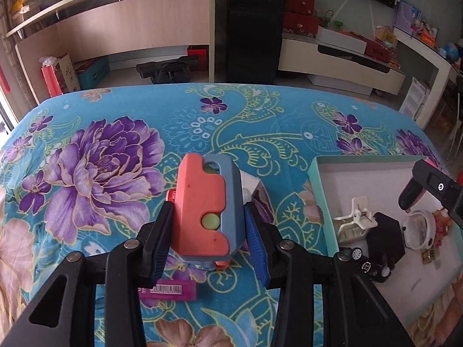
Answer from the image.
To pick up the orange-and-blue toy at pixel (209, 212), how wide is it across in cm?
3.9 cm
